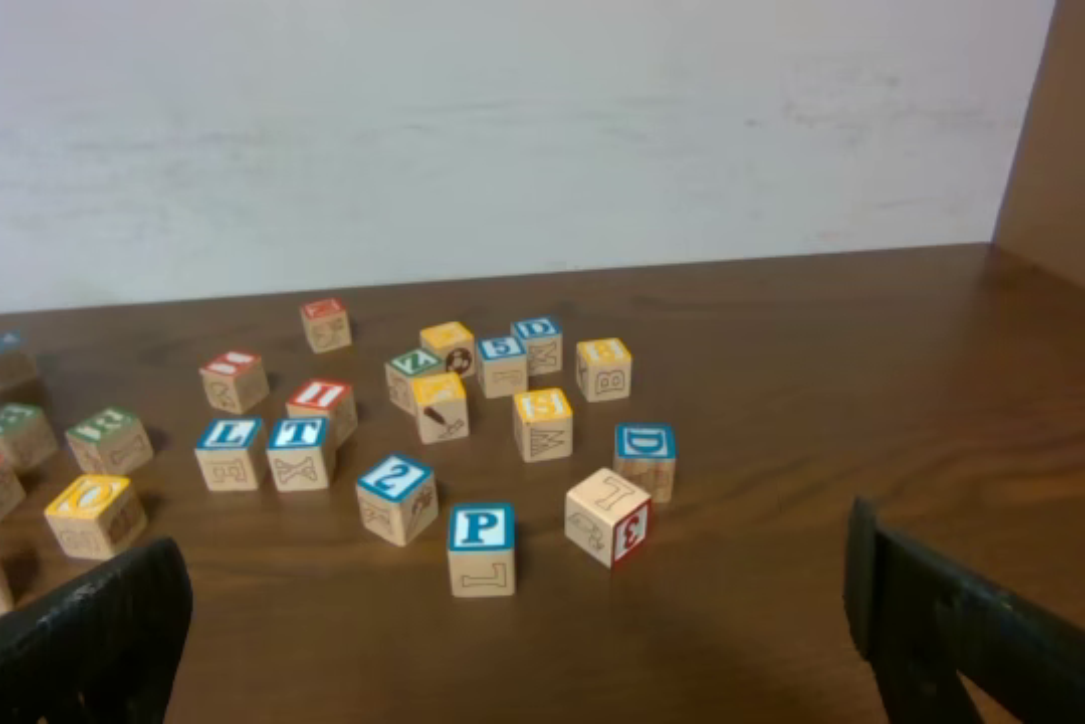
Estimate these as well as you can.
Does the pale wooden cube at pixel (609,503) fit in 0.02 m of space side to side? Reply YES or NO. NO
